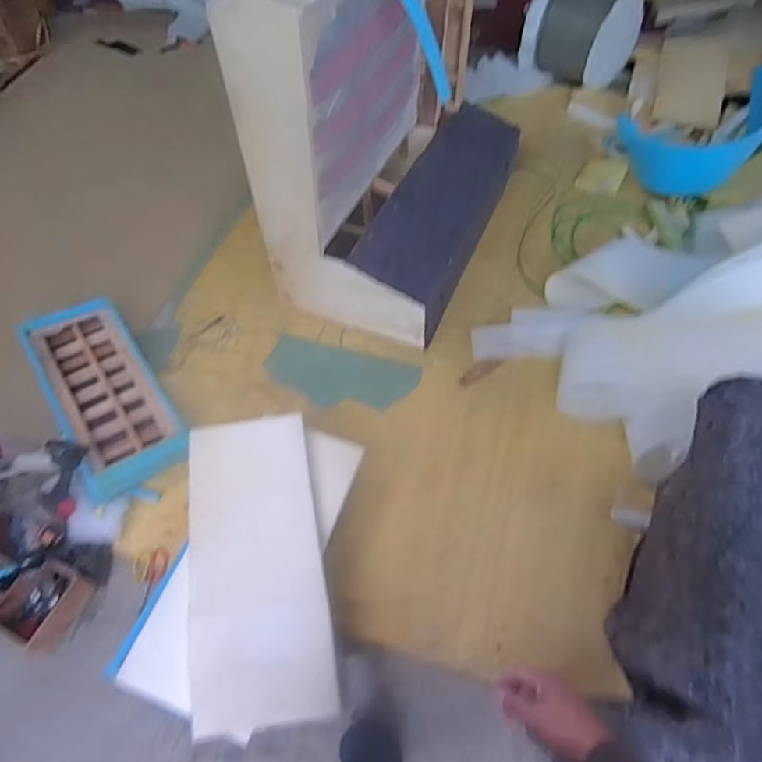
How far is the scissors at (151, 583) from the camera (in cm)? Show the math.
Edge pixels: (168, 553), (141, 609)
Actual size parallel to the image plane ≈ 18.2 cm
Size in the image = √((168 − 141)² + (609 − 553)²) = 62 px
Focal length ≈ 530 px
Distance from the camera = focal length × actual size ÷ size in the image = 530 × 18.2 ÷ 62 = 155.6 cm
